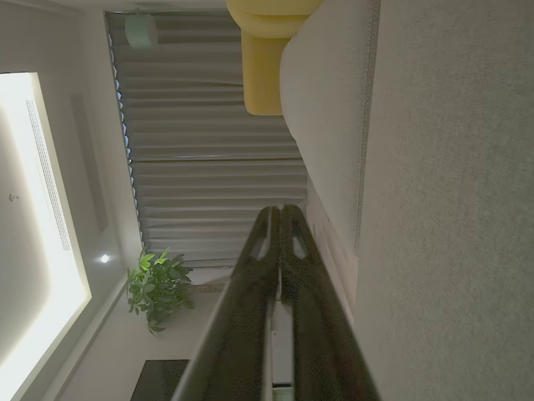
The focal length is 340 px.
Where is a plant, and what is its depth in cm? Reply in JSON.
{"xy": [158, 281], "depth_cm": 338.1}
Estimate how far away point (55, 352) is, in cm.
289.9
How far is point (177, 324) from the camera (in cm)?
340.4
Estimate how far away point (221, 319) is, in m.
0.07
